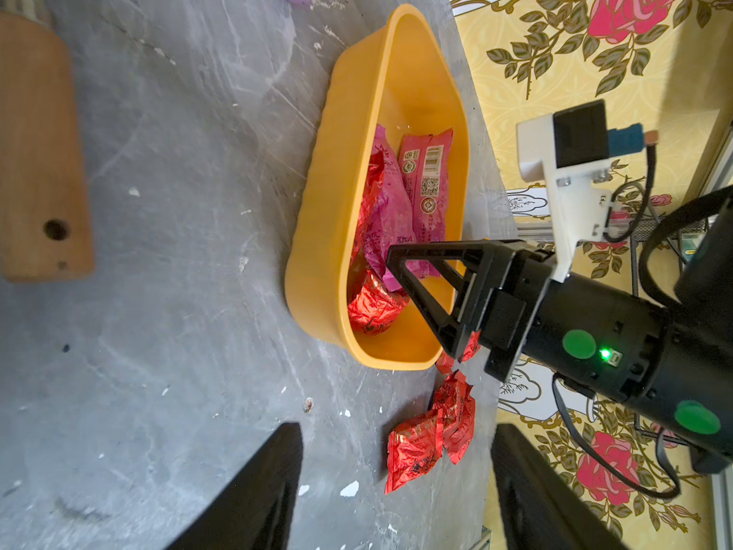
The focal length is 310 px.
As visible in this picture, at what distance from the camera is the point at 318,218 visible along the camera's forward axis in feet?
0.636

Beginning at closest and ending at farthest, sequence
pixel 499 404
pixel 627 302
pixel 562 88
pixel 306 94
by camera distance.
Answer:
pixel 627 302
pixel 306 94
pixel 562 88
pixel 499 404

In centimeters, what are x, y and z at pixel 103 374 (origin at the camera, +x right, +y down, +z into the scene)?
(-11.4, 4.0, 14.5)

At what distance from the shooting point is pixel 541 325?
17.0 centimetres

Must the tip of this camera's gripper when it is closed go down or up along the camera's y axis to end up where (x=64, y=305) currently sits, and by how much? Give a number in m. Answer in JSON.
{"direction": "up", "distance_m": 0.037}

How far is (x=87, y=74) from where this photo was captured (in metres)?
0.135

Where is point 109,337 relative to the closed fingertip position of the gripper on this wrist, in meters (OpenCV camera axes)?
(-0.120, -0.023, 0.050)

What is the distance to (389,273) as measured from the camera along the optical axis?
0.243m

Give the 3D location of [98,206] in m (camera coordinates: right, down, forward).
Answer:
(-0.113, -0.028, 0.140)

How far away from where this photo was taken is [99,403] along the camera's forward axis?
0.144m

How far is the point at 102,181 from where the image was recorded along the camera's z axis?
5.53 inches

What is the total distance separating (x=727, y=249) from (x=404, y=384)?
292mm

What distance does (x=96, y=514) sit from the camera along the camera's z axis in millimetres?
146

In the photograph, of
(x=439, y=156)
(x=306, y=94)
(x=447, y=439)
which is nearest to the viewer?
(x=306, y=94)

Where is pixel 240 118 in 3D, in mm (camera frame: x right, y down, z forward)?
(-74, -88, 187)

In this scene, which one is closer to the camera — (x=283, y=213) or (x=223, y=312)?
(x=223, y=312)

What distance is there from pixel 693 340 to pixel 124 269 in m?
0.270

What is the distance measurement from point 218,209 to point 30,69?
0.081m

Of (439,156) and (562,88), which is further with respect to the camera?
(562,88)

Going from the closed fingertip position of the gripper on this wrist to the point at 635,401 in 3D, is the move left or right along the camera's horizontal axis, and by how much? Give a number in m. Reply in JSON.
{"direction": "right", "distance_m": 0.133}

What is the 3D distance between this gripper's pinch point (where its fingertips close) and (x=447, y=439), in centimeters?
39.7

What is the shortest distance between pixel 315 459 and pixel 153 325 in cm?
15.7

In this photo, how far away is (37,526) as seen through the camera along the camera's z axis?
0.132m

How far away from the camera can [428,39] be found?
23.6 cm

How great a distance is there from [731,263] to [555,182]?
0.268ft

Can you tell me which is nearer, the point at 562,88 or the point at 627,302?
the point at 627,302

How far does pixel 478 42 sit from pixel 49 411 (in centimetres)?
63.0
